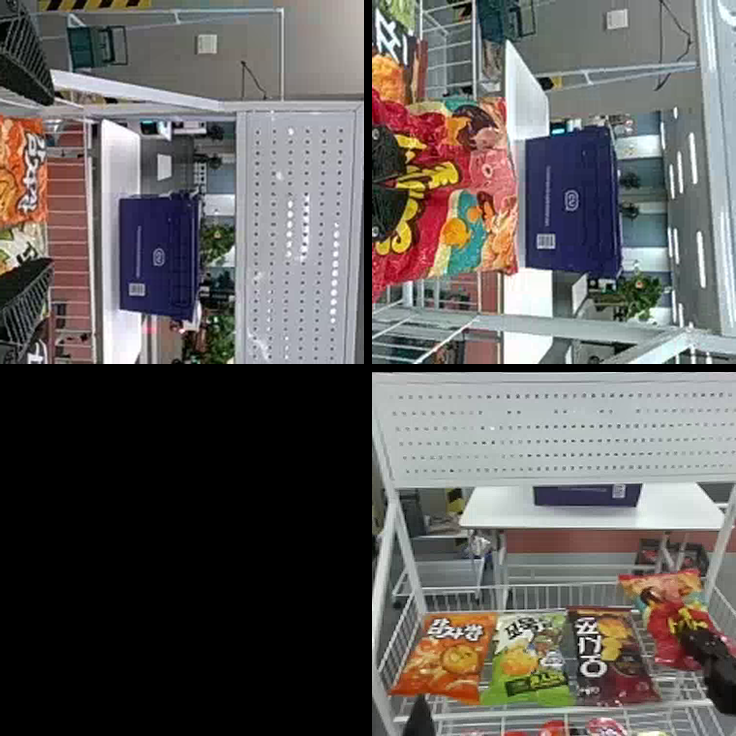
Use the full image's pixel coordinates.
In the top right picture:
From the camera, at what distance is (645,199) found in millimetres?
8787

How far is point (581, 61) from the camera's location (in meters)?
2.139

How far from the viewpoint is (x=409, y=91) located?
14.11 inches

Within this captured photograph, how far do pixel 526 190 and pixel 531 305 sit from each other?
0.441 meters

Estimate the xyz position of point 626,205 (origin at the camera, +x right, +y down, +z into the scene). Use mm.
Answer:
(1859, 619, 8925)

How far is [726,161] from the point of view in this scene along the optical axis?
337mm

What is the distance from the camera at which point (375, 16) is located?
1.011 feet

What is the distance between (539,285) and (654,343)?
1101mm

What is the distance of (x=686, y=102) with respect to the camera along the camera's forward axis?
221.6cm

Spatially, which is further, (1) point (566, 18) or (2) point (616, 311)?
(2) point (616, 311)

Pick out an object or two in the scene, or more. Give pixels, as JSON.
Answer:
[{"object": "red bag", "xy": [484, 171]}]

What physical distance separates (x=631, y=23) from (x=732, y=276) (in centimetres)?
208.7

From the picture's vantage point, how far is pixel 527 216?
4.082ft

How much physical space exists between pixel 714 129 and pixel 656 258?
28.866 ft

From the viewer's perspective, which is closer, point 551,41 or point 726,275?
point 726,275

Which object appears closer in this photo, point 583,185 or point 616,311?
point 583,185

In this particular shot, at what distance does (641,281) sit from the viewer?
848.7 cm

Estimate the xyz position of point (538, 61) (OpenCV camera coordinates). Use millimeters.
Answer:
(-113, -814, 2217)
